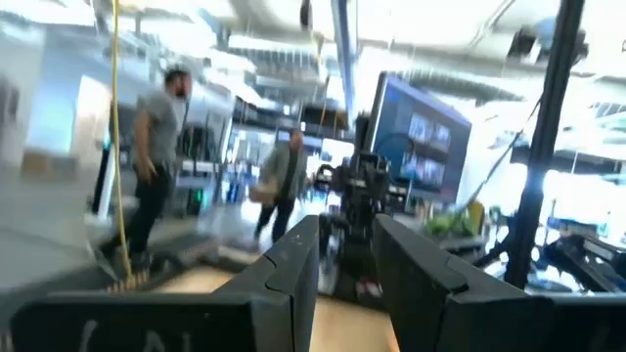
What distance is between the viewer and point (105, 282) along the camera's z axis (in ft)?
7.413

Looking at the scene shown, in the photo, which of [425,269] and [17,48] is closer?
[425,269]

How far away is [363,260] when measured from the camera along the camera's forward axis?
29.85 inches

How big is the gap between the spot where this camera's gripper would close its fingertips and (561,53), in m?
0.759

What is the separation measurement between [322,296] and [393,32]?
13.390ft

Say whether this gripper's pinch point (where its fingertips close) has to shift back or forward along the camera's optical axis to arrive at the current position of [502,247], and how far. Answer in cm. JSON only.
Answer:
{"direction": "forward", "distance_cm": 59.5}

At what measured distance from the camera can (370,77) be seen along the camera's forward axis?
4566 mm

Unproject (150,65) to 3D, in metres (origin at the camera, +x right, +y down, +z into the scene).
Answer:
(-2.603, -1.799, 4.942)

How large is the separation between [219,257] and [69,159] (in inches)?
217.03

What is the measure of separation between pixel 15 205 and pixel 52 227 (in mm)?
822

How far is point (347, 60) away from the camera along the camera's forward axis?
160.61 inches

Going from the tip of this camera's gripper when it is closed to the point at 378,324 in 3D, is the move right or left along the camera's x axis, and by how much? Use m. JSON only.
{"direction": "right", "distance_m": 0.121}

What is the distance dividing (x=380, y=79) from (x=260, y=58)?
15.012 feet

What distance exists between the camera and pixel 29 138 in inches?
182.67

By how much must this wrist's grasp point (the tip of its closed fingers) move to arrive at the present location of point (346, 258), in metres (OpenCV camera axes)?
(0.064, 0.171, 0.649)

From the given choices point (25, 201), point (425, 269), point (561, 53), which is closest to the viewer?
point (425, 269)

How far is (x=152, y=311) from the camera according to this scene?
35 mm

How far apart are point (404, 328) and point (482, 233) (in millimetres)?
1349

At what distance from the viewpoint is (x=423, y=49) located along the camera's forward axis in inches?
169.10

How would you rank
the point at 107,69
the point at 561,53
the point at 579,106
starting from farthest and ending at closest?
1. the point at 107,69
2. the point at 579,106
3. the point at 561,53

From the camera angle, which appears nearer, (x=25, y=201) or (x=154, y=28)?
(x=25, y=201)

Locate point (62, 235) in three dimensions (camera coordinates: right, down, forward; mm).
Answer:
(-2393, 527, 2955)

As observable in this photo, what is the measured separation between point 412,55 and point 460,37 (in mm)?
639

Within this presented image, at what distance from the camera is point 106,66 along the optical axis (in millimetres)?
5043

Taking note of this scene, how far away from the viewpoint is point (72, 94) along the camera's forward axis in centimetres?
488.3

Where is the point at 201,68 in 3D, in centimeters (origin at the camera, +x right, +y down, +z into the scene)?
(-191.3, -185.9, 530.5)
